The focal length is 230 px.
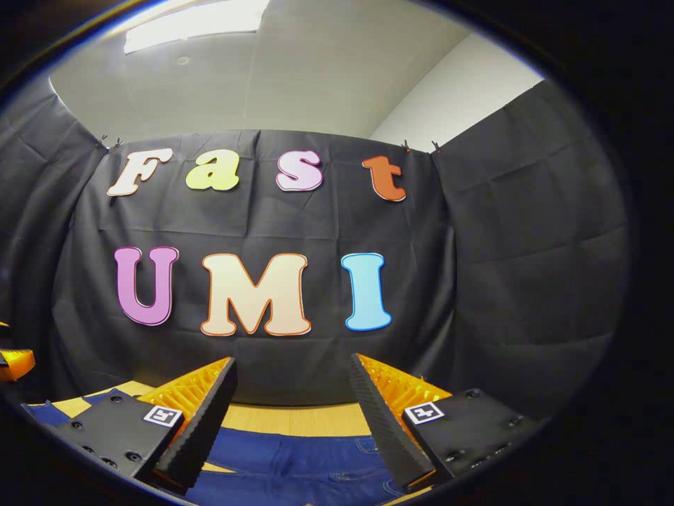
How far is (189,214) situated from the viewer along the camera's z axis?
68.8 centimetres

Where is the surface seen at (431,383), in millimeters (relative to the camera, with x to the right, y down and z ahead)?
(449, 628, 766)

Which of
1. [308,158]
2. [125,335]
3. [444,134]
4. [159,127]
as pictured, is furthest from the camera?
[159,127]

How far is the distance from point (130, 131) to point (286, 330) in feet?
9.832

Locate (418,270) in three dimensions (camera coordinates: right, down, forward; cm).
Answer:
(33.3, 7.5, 86.4)

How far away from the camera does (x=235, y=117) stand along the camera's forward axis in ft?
5.964

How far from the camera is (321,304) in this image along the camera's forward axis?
0.720 m

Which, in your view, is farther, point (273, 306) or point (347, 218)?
point (347, 218)

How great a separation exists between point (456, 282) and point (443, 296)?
12.3 centimetres

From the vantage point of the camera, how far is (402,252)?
2.876 feet

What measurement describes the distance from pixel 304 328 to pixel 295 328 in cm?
3.0

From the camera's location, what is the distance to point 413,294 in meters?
0.821

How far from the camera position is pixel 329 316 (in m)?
0.714

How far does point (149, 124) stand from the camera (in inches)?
55.82

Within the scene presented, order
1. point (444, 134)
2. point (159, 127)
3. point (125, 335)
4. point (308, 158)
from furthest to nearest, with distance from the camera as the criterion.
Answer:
point (159, 127) > point (444, 134) > point (308, 158) > point (125, 335)

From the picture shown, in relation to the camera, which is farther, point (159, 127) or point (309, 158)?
point (159, 127)

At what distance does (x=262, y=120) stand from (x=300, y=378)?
2599mm

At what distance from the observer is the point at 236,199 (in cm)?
76.6

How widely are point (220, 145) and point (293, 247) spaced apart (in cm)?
69.5

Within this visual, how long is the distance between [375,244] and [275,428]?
820mm

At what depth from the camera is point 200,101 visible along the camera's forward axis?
1420mm

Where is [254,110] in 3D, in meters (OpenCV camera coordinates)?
(-0.767, -1.709, 1.785)

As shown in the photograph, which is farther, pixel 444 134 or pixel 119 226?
pixel 444 134
